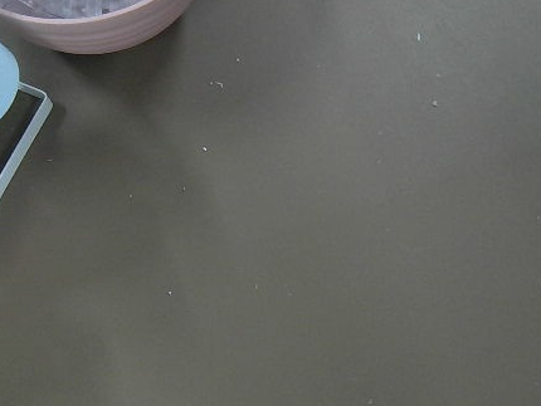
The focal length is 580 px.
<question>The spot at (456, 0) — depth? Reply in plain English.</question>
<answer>The camera sees the spot at (456, 0) at a depth of 49 centimeters.</answer>
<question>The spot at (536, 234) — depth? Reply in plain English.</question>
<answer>The camera sees the spot at (536, 234) at a depth of 43 centimeters.</answer>
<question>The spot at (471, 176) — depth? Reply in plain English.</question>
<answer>The camera sees the spot at (471, 176) at a depth of 44 centimeters.</answer>
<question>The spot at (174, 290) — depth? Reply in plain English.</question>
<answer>The camera sees the spot at (174, 290) at a depth of 40 centimeters.</answer>
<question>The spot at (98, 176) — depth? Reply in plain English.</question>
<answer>The camera sees the spot at (98, 176) at a depth of 43 centimeters.</answer>
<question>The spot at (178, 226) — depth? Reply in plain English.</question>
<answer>The camera sees the spot at (178, 226) at a depth of 42 centimeters.</answer>
